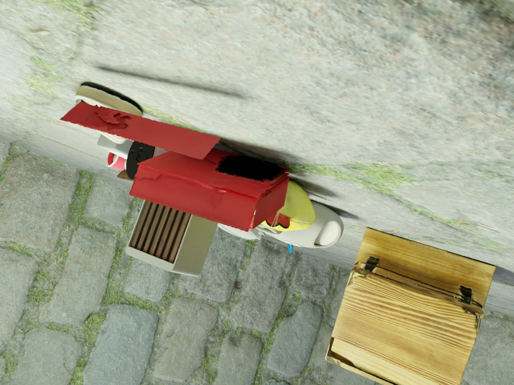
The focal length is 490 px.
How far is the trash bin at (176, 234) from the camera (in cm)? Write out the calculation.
Opposite edges: (134, 226), (207, 253)
Physical size across the line of sight ~ 15.8 cm
Size in the image = sqrt((207 - 134)**2 + (253 - 226)**2) = 78 px
Distance = focal length * physical size / size in the image = 490 * 15.8 / 78 = 99.3 cm
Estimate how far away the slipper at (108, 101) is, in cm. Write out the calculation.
Opposite edges: (88, 82), (140, 116)
Physical size across the line of sight ~ 10.3 cm
Size in the image = sqrt((140 - 88)**2 + (116 - 82)**2) = 62 px
Distance = focal length * physical size / size in the image = 490 * 10.3 / 62 = 81.4 cm
